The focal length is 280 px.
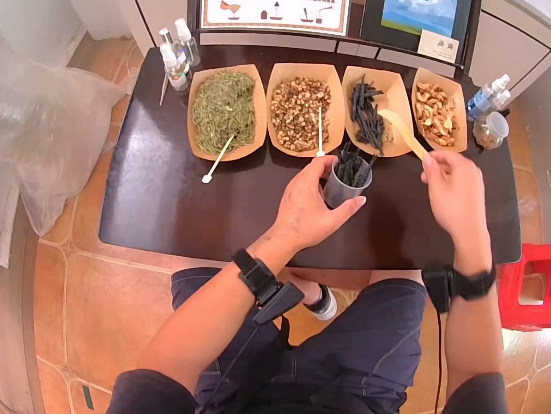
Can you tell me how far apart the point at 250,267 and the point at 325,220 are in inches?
4.33

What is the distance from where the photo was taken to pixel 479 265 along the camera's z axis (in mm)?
254

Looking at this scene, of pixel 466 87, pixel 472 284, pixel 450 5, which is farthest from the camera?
pixel 466 87

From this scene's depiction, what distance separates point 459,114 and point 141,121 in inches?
23.29

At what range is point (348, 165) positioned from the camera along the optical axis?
13.94 inches

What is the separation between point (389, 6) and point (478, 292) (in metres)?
0.520

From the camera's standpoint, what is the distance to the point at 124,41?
3.730 feet

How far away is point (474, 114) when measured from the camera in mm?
427

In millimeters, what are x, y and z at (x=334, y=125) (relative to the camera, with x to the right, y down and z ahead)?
(92, -126, 425)

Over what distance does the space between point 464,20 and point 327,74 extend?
0.361m

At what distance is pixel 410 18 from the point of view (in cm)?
42.7

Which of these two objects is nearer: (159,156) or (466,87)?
(159,156)

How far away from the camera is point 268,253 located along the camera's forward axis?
351 mm

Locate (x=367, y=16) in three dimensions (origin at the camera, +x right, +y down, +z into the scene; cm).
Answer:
(18.1, -37.3, 44.6)

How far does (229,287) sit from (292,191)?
0.145m

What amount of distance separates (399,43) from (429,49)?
7.2 cm

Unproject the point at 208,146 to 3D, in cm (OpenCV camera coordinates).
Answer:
(-10.0, -8.9, 40.8)

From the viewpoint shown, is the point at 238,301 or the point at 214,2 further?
the point at 214,2

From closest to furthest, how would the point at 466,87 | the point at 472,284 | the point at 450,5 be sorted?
the point at 472,284, the point at 450,5, the point at 466,87

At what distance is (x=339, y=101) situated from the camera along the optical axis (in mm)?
427

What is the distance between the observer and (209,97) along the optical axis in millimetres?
412

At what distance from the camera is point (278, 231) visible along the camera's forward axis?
0.364 meters
